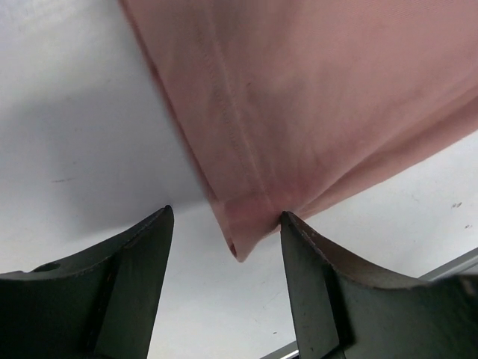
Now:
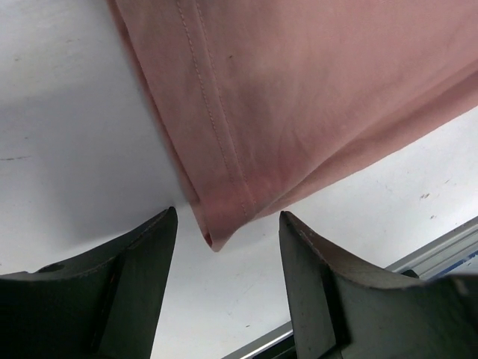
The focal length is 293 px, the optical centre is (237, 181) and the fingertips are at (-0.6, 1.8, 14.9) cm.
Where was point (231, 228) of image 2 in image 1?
[254, 239]
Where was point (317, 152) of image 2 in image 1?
[337, 166]
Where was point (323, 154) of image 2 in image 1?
[343, 168]
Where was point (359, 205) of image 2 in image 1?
[384, 215]
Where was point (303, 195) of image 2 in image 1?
[324, 207]
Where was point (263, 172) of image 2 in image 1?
[283, 186]
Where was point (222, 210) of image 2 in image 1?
[245, 222]
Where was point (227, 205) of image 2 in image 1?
[250, 217]
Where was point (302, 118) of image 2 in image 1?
[319, 135]
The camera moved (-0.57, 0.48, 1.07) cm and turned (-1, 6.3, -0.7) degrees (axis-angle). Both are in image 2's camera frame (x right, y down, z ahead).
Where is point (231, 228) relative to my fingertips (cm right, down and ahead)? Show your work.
In image 1: (254, 239)
Lens distortion: small
Without the rotation = (254, 239) rotated by (1, -6.3, 0.7) degrees = (221, 234)
Shift in x = 221 - 231 = -10 px
Pixels from centre = 221 - 237 = -16 px
Depth = (focal length × move right - pixels from centre × move ahead) / shift = (293 × (-0.57) - (-16) × 1.07) / (-10) = (-167.01 - (-17.12)) / (-10) = -149.89 / (-10) = 15.0 cm
Right of the camera = (x - centre x) × depth / focal length = (231 - 237) × 15.0 / 293 = -0.3 cm
Down from the camera = (y - centre y) × depth / focal length = (228 - 181) × 15.0 / 293 = 2.4 cm
Offset = (right, down, depth) - fingertips = (-0.3, 2.4, 15.0) - (-0.6, 1.8, 14.9) = (0.3, 0.6, 0.1) cm
Would closing now pinch that exact spot? yes
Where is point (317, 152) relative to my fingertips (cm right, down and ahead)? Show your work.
In image 1: (337, 166)
Lens distortion: small
Without the rotation = (337, 166) rotated by (1, -6.3, 0.7) degrees = (302, 162)
Shift in x = 302 - 317 = -15 px
Pixels from centre = 302 - 237 = 65 px
Depth = (focal length × move right - pixels from centre × move ahead) / shift = (293 × (-0.57) - 65 × 1.07) / (-15) = (-167.01 - 69.55) / (-15) = -236.56 / (-15) = 15.8 cm
Right of the camera = (x - centre x) × depth / focal length = (317 - 237) × 15.8 / 293 = 4.3 cm
Down from the camera = (y - centre y) × depth / focal length = (152 - 181) × 15.8 / 293 = -1.6 cm
Offset = (right, down, depth) - fingertips = (4.3, -1.6, 15.8) - (-0.6, 1.8, 14.9) = (4.9, -3.4, 0.9) cm
Would closing now pinch that exact spot? no
